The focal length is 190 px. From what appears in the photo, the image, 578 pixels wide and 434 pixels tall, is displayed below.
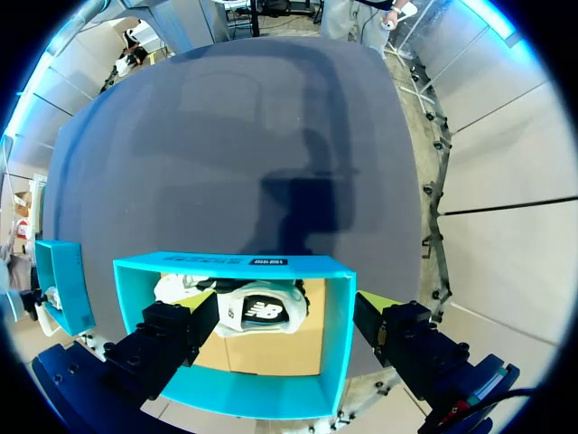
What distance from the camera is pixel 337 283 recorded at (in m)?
0.278

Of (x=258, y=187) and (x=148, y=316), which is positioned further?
(x=258, y=187)

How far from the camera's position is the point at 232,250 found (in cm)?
35.6

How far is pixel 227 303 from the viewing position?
246 mm

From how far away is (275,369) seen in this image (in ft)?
1.108

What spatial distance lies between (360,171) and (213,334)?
0.472m

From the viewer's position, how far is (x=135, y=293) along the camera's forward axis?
25.0cm

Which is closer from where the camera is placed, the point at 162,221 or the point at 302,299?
the point at 302,299

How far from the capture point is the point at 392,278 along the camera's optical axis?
1.179ft

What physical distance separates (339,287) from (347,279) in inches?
1.68

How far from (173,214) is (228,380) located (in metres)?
0.390

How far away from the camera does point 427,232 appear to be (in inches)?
44.83

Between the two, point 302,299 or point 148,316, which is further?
point 302,299

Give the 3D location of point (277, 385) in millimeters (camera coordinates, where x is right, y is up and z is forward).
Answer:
(-21, -357, 302)

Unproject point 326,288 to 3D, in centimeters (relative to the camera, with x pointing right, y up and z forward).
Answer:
(7.6, -13.1, 35.1)

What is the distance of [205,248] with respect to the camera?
0.355m

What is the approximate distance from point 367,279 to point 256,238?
0.239 m

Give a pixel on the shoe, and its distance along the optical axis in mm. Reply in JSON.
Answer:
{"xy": [261, 309], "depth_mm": 290}
